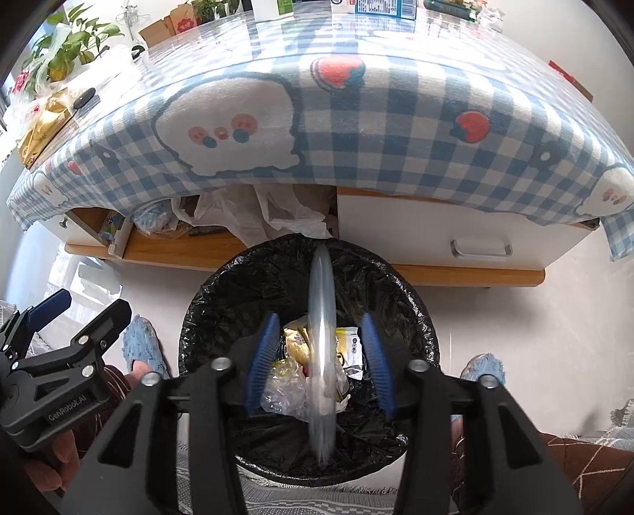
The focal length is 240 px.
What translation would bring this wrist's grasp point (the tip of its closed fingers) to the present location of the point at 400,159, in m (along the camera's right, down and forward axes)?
(0.046, -0.098, 0.008)

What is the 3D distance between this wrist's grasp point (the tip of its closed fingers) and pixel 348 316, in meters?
0.304

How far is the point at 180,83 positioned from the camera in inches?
4.10

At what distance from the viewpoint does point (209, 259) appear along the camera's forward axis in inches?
15.43

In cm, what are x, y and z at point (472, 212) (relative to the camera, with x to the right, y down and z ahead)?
(16.3, -5.0, 22.9)

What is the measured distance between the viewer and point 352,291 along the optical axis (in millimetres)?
337

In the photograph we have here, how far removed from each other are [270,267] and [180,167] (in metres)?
0.171

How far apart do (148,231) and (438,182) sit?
475mm

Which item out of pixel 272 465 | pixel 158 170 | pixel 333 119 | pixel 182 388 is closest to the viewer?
pixel 182 388

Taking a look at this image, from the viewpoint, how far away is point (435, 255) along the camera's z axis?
1.061 ft

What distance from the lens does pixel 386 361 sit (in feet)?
0.275

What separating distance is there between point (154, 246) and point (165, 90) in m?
0.401

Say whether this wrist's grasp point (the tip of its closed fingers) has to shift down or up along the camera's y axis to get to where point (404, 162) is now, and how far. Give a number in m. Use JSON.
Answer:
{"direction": "up", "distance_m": 0.096}

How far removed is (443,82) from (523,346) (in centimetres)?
62.5

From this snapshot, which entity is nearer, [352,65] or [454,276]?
[352,65]

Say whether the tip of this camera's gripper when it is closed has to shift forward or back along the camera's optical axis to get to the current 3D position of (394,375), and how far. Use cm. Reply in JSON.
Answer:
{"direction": "back", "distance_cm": 5.4}

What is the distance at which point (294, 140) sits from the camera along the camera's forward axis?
13.4 cm

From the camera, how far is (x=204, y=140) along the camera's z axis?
13.4 cm

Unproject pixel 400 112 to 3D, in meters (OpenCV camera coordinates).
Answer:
(0.040, -0.077, 0.108)

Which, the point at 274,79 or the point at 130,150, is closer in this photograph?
the point at 274,79

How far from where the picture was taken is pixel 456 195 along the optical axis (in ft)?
0.528

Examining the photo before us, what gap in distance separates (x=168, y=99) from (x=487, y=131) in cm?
19.3

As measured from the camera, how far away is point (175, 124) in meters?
0.119

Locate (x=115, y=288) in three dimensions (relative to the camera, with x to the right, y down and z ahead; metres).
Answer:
(-0.660, 0.096, 0.562)

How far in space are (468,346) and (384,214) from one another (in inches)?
15.72

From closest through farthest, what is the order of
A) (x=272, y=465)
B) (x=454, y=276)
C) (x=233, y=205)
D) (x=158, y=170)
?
(x=158, y=170) < (x=272, y=465) < (x=233, y=205) < (x=454, y=276)

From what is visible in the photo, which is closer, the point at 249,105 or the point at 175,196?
the point at 249,105
